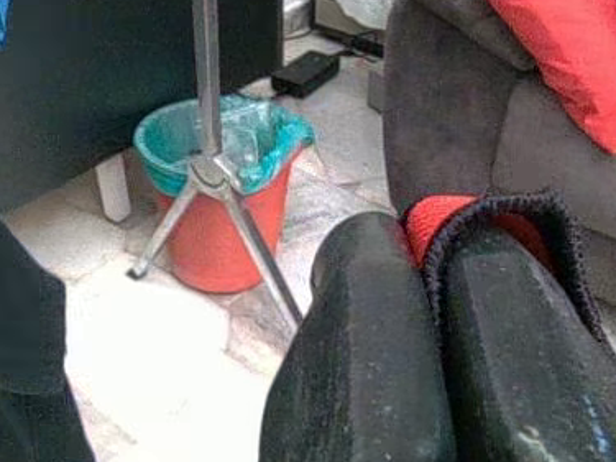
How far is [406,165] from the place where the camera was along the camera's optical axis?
44.24 inches

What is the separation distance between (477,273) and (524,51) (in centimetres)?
91.8

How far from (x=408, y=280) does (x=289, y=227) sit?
117.9 cm

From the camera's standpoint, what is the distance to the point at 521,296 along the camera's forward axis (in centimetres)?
6.5

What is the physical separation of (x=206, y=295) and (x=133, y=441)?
0.283 metres

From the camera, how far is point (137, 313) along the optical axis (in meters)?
1.060

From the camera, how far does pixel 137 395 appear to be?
94.2 centimetres

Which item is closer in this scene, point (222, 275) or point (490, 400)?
point (490, 400)

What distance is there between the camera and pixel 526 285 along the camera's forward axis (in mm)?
66

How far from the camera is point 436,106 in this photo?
1032 mm

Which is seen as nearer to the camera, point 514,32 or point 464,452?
point 464,452

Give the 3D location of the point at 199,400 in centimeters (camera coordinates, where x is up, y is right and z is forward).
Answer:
(-23.9, -15.2, 94.1)

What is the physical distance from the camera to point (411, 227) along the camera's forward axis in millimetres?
80

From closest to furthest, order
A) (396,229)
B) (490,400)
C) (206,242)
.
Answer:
1. (490,400)
2. (396,229)
3. (206,242)

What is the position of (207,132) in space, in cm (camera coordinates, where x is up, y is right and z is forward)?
(12.9, -12.8, 86.4)

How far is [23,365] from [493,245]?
0.478m

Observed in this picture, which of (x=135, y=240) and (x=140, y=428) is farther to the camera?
(x=135, y=240)

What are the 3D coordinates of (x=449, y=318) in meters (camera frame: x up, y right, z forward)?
(-0.009, 0.014, 0.066)

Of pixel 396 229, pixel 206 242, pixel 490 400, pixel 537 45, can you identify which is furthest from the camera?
pixel 206 242

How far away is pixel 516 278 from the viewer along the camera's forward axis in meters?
0.067

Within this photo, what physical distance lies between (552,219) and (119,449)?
2.927ft

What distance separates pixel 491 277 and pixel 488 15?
91.7cm

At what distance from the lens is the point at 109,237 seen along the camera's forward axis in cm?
119.5
